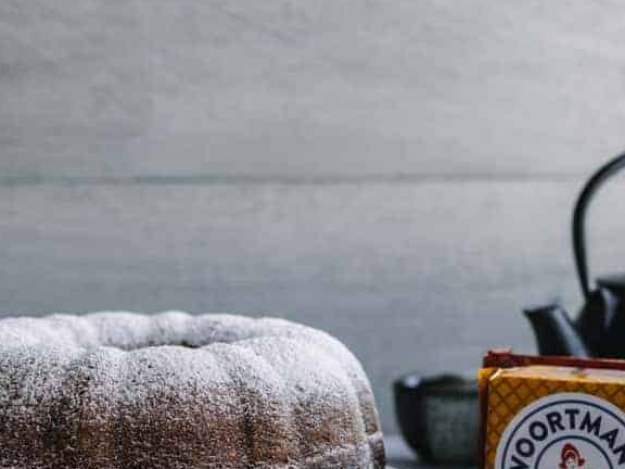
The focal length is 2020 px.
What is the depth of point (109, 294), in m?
1.378
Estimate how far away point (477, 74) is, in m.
1.369
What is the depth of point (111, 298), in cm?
137.8
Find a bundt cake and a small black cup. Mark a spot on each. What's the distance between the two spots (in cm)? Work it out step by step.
Bundt cake: pixel (136, 432), depth ≈ 95.0 cm
Small black cup: pixel (439, 417), depth ≈ 124.2 cm
Difference in the image plane ≈ 18.2 cm
Depth difference = 124.2 - 95.0 = 29.2 cm
Straight-line distance = sqrt(difference in the image plane^2 + depth difference^2) = sqrt(18.2^2 + 29.2^2) = 34.4 cm
